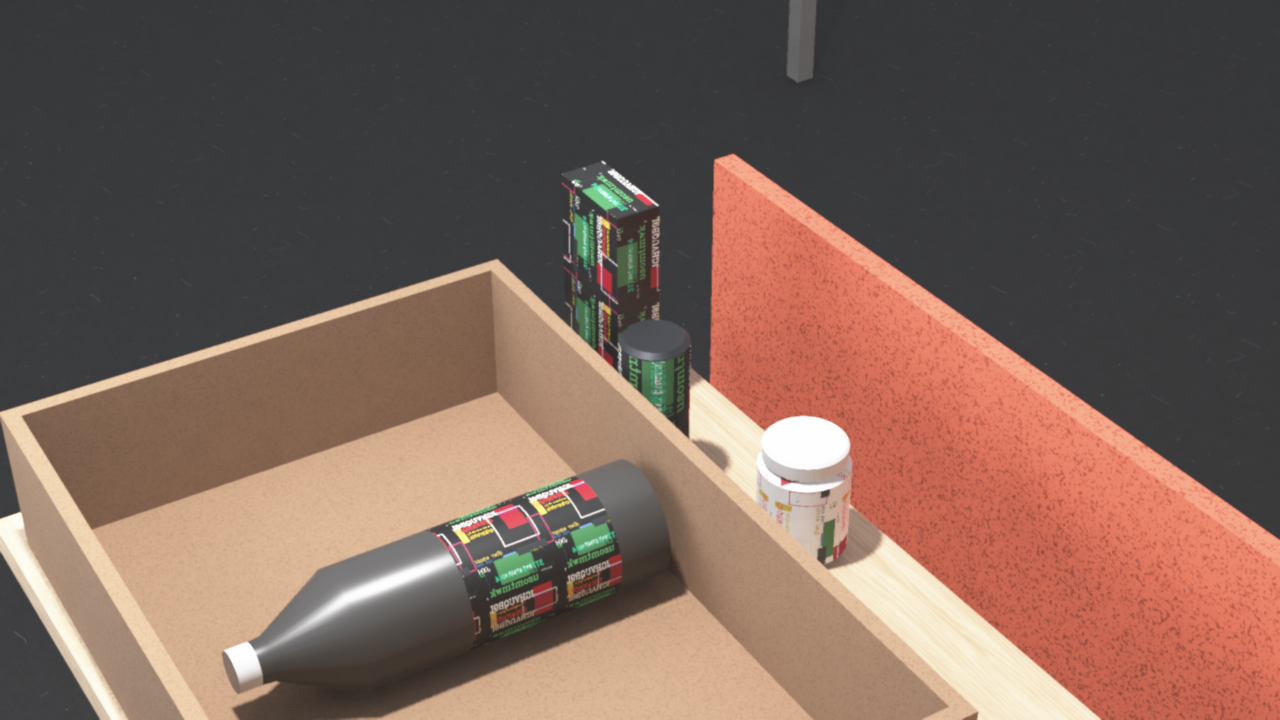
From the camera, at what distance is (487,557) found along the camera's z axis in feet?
4.540

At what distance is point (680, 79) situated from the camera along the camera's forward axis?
3640 mm

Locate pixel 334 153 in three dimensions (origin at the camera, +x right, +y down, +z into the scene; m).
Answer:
(-0.507, -0.343, 3.417)

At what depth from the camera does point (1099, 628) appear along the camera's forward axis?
4.992ft

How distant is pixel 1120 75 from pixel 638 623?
2456 mm

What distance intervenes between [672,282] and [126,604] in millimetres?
1845

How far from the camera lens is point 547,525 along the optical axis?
140.7cm

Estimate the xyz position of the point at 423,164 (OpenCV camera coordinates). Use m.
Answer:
(-0.356, -0.321, 3.384)

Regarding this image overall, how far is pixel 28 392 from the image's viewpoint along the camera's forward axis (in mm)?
2845

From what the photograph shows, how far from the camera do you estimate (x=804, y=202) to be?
3276 millimetres

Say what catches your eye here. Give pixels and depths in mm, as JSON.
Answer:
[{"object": "bottle", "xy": [462, 584], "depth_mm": 1372}]

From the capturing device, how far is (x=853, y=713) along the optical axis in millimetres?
1318

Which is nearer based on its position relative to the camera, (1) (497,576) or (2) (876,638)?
(2) (876,638)

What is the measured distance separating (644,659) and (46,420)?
46.0 centimetres

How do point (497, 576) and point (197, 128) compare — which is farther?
point (197, 128)

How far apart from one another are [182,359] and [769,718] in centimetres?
50.8

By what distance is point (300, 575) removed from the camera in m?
1.494

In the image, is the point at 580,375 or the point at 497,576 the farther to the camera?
the point at 580,375
